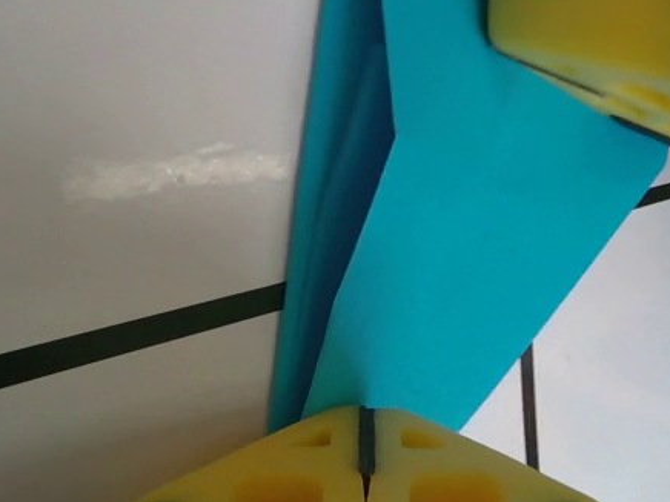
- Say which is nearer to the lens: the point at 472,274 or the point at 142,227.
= point at 142,227
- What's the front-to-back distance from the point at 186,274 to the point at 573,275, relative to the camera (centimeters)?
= 4.2
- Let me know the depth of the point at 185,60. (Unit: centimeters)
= 7.8
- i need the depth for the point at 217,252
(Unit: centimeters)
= 8.4
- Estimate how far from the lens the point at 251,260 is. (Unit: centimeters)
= 8.7
